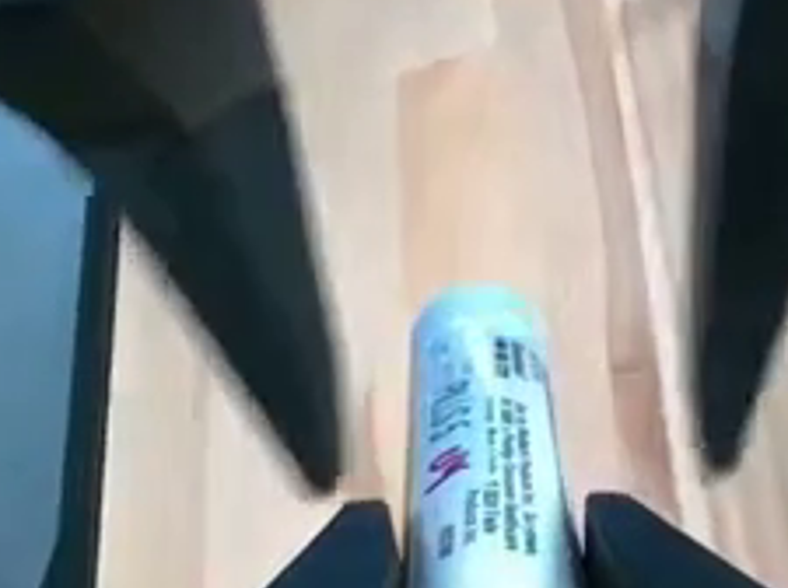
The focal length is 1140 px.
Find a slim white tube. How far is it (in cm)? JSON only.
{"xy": [495, 561], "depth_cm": 9.4}
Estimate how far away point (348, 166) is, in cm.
44.8
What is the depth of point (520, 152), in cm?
41.0
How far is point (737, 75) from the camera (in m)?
0.123
